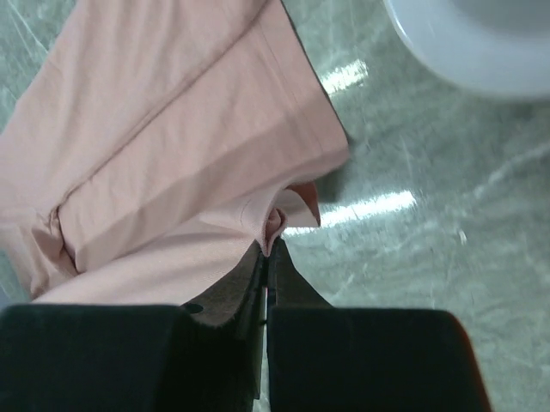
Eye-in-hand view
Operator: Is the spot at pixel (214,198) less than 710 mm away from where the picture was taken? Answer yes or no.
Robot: yes
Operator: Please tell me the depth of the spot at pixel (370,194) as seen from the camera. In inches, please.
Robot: Around 8.9 in.
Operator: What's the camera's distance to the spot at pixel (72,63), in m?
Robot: 0.307 m, roughly.
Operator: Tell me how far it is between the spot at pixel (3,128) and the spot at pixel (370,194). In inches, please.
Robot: ~17.8 in
